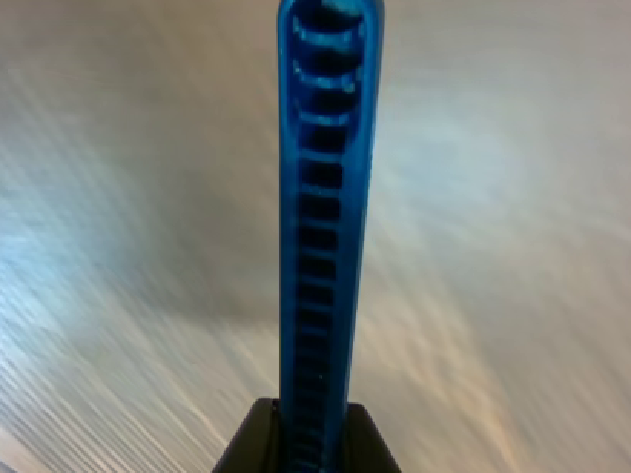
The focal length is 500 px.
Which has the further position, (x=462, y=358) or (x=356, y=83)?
(x=462, y=358)

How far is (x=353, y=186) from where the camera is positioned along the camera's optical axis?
6.4cm

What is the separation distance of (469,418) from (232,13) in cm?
16.1

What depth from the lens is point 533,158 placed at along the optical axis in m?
0.154

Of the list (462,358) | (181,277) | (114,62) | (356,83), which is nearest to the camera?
(356,83)

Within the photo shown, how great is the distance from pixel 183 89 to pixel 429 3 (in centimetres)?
7.0

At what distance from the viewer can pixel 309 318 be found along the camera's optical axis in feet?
0.239

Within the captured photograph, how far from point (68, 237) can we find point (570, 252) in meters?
0.161

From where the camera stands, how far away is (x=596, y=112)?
15.0cm

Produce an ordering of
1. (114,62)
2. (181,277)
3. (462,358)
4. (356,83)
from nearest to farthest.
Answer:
(356,83) → (114,62) → (181,277) → (462,358)

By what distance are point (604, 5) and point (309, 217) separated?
0.125m

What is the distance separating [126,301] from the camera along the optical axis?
159 millimetres

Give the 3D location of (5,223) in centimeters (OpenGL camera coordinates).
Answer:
(-9.3, 0.4, -14.6)

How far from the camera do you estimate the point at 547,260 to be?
167 millimetres

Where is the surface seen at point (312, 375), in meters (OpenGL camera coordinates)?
(-0.001, -0.022, -0.077)

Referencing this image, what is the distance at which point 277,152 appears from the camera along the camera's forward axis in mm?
146

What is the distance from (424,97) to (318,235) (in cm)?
9.2

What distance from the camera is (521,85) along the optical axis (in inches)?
5.71

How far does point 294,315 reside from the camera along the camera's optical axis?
0.239 ft

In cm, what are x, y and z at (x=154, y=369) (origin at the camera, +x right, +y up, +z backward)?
(-5.6, -4.6, -16.9)

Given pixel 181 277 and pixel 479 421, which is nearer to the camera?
pixel 181 277

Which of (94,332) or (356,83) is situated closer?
(356,83)

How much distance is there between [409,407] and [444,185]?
0.085 metres
